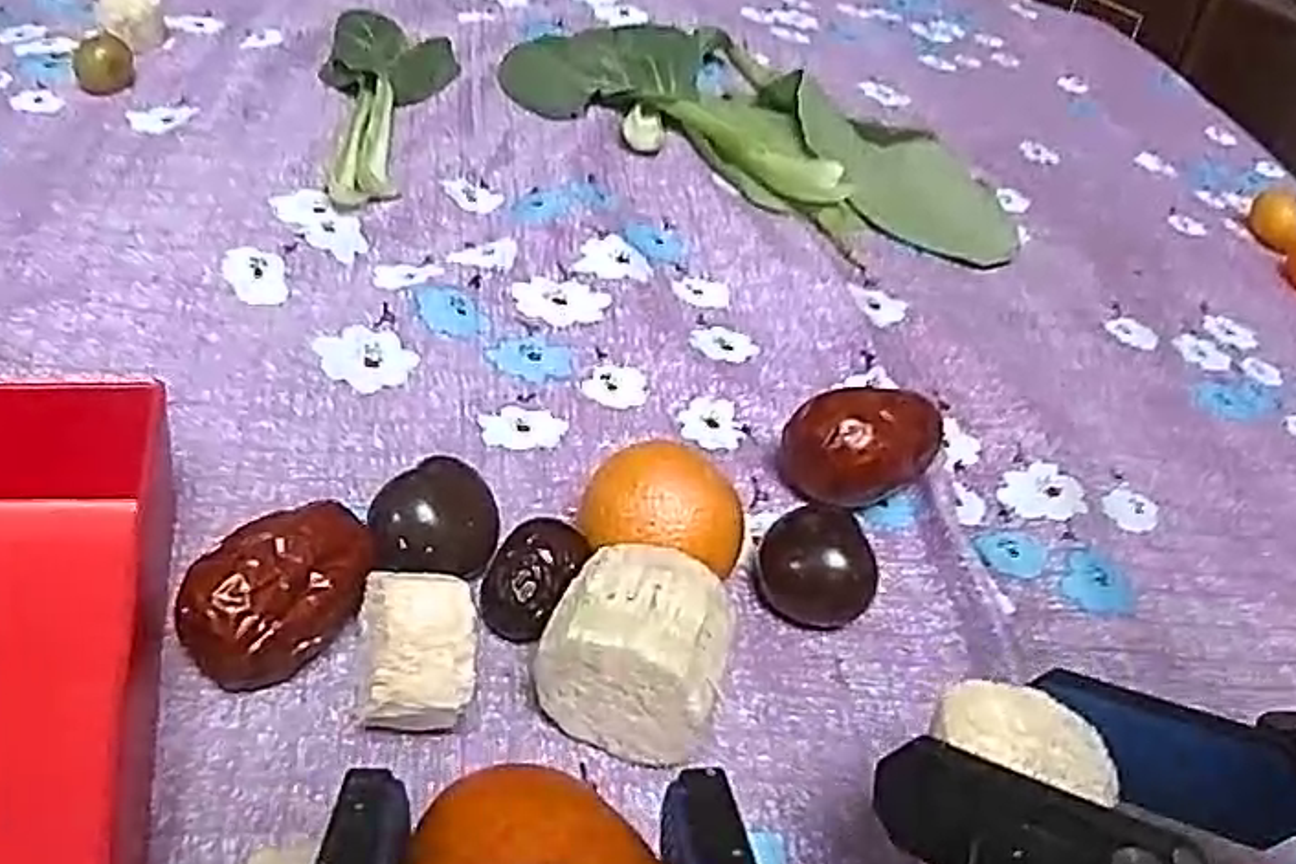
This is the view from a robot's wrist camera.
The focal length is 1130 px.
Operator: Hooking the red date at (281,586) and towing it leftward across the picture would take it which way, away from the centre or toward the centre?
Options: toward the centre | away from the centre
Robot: away from the centre
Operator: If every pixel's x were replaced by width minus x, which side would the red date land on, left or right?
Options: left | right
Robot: right
